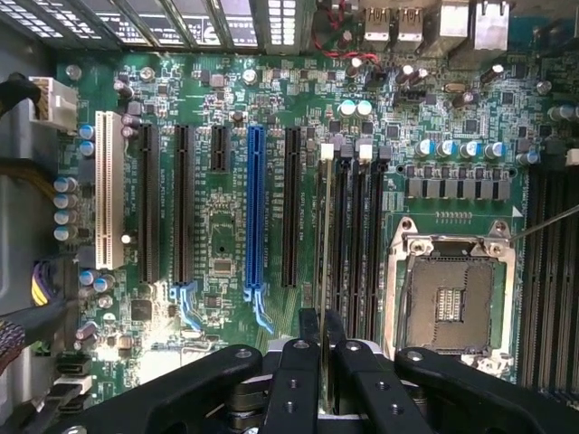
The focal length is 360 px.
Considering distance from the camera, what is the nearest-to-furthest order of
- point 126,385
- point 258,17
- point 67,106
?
point 258,17, point 67,106, point 126,385

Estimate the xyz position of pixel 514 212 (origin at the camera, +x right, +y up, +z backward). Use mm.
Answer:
(133, 5, -208)

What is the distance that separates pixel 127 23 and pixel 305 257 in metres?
0.155

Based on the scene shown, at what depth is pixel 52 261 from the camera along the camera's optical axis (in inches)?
7.16

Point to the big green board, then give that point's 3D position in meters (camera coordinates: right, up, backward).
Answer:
[226, 245], at (-0.036, -0.014, -0.206)

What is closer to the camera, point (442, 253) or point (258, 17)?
point (258, 17)

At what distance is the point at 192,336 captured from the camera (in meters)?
0.206

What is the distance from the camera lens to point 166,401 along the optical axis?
0.264ft

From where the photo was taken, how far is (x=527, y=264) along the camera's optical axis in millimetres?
210

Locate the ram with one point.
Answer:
(325, 257)

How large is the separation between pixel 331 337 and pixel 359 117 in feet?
0.423

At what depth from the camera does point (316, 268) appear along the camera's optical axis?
207 mm

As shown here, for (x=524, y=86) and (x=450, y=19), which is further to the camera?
(x=524, y=86)

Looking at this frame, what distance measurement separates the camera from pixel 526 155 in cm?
19.9

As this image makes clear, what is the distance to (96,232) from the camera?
0.189 m

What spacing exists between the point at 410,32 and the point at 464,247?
0.123m

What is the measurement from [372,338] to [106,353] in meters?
0.156

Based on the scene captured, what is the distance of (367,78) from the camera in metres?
0.196

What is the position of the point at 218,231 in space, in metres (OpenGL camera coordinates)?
(-0.040, -0.006, -0.206)
